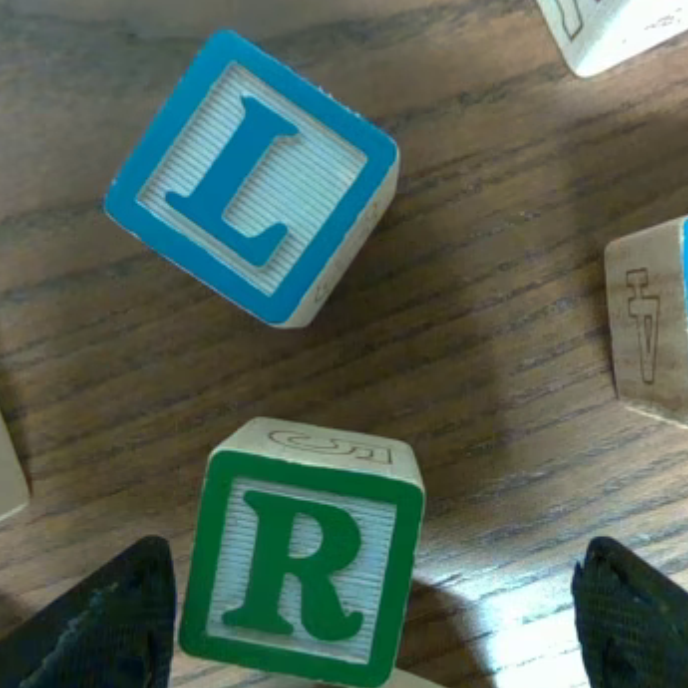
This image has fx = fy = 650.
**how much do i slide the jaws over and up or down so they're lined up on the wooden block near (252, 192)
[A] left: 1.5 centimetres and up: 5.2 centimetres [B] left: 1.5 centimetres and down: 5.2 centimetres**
A

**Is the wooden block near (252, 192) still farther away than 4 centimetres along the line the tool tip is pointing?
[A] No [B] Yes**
A

